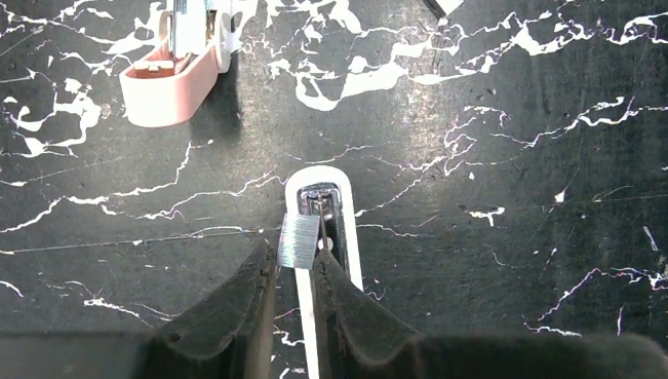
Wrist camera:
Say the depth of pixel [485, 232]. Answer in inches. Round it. 8 inches.
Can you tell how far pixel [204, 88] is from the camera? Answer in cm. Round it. 16 centimetres.
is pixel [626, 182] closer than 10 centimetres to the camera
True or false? False.
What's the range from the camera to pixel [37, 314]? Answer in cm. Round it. 20 centimetres.
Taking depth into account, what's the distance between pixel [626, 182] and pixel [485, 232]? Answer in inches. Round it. 3 inches.
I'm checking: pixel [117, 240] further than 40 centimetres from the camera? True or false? False.
